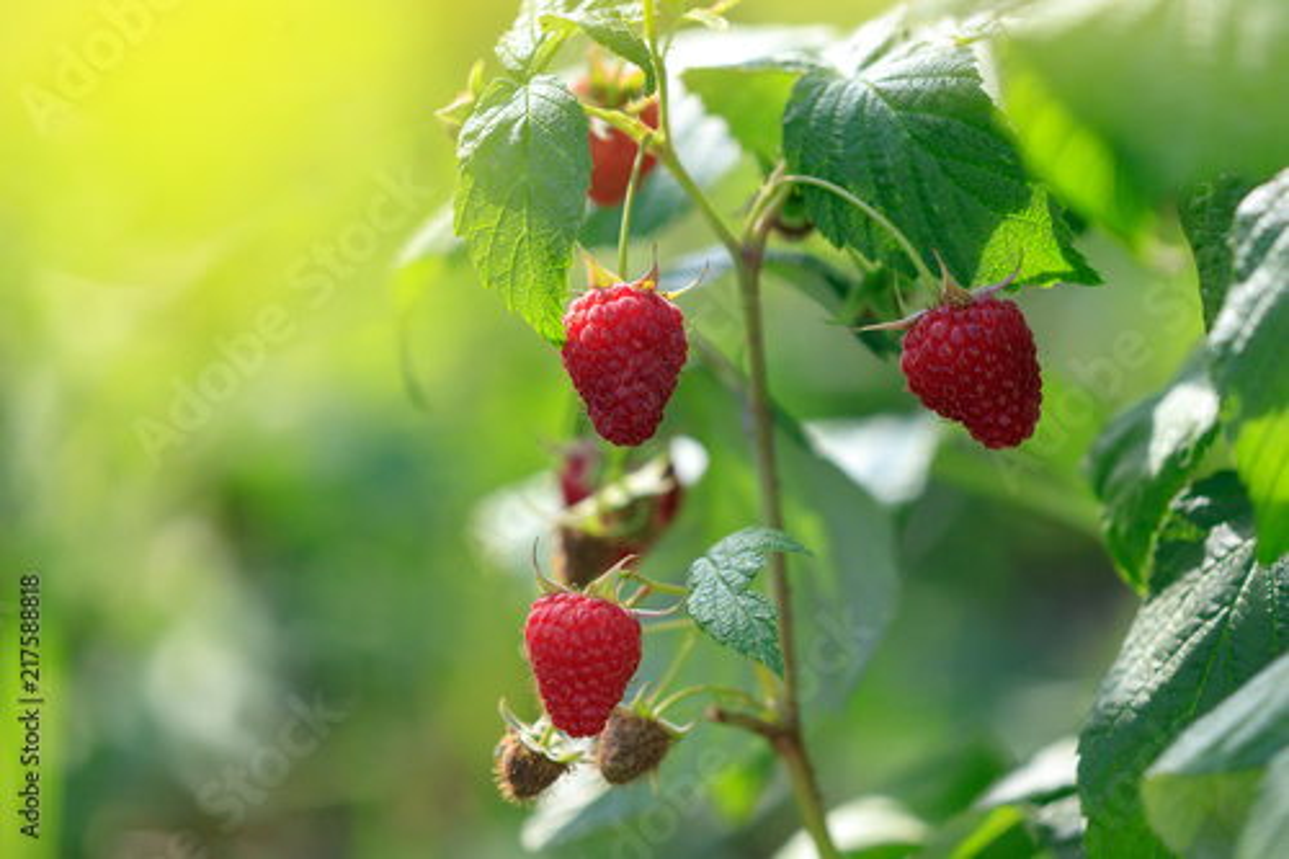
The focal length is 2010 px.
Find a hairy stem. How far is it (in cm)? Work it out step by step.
Pixel: (630, 205)
Edge pixels: (620, 277), (645, 135)
Apparent span = sqrt((645 - 620)^2 + (277 - 135)^2) = 144 px
Actual span ≈ 2.0 cm
Depth = focal length * actual span / apparent span = 2010 * 2.0 / 144 = 27.9 cm
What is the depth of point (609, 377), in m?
0.28
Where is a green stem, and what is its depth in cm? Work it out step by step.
Pixel: (872, 215)
Edge pixels: (790, 174), (937, 279)
Apparent span = sqrt((937 - 790)^2 + (279 - 174)^2) = 181 px
Actual span ≈ 2.5 cm
Depth = focal length * actual span / apparent span = 2010 * 2.5 / 181 = 27.8 cm
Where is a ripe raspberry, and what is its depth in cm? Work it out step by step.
Pixel: (625, 359)
Edge pixels: (622, 285), (627, 444)
Apparent span = sqrt((627 - 622)^2 + (444 - 285)^2) = 159 px
Actual span ≈ 2.3 cm
Depth = focal length * actual span / apparent span = 2010 * 2.3 / 159 = 29.1 cm
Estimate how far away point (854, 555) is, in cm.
38.8
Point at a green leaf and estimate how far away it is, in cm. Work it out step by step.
Pixel: (926, 168)
Edge pixels: (797, 81), (1096, 282)
Apparent span = sqrt((1096 - 797)^2 + (282 - 81)^2) = 360 px
Actual span ≈ 5.1 cm
Depth = focal length * actual span / apparent span = 2010 * 5.1 / 360 = 28.5 cm
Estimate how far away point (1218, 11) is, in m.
0.23
